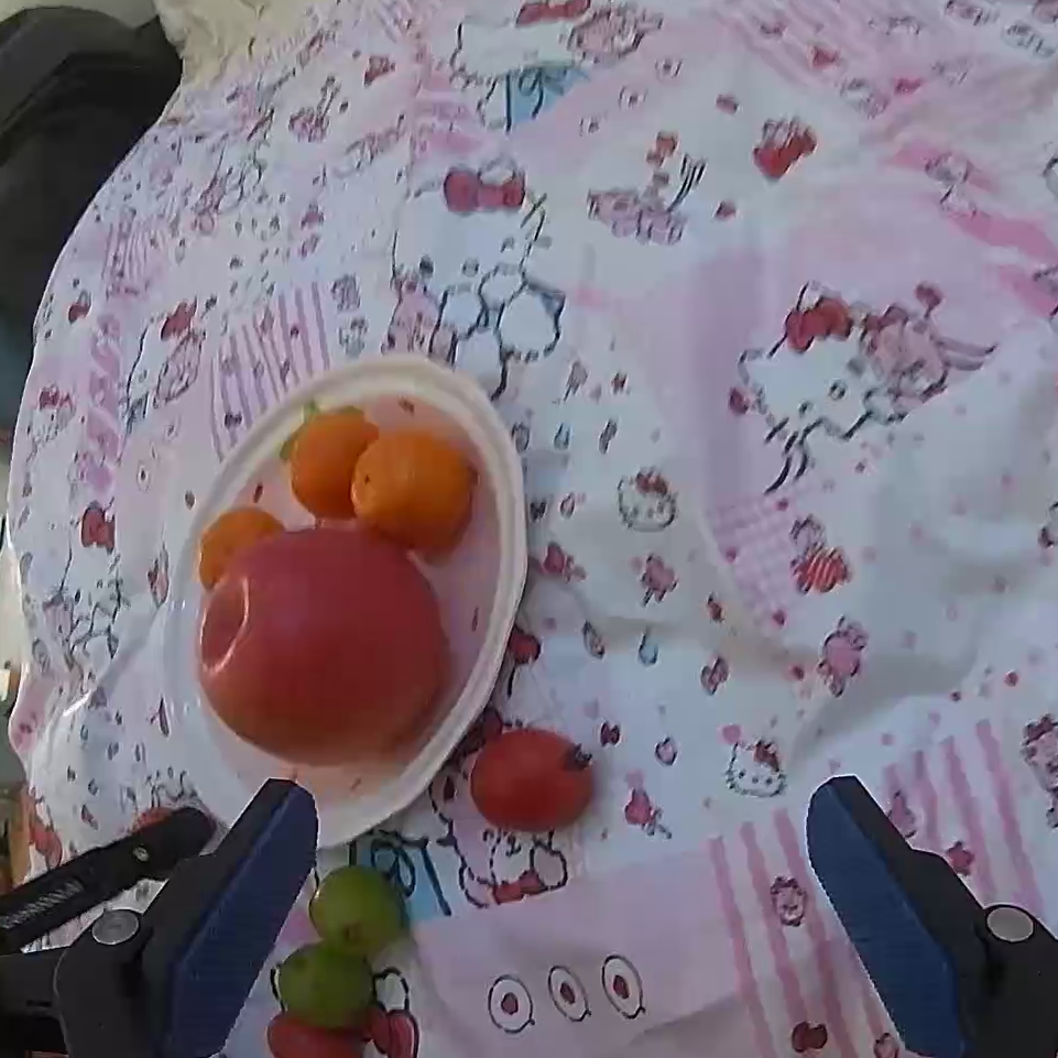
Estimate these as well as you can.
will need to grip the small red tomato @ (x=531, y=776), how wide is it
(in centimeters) Roughly 3.4 centimeters.
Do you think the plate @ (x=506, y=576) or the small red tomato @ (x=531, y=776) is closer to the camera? The small red tomato.
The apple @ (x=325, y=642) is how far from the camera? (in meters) Roughly 0.192 meters.
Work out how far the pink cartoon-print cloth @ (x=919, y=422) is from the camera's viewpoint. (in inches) Roughly 6.3 inches.
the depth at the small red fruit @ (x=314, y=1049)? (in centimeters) Roughly 19.0 centimeters.
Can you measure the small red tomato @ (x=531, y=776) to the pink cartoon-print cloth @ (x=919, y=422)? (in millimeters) Roughly 145 millimeters.
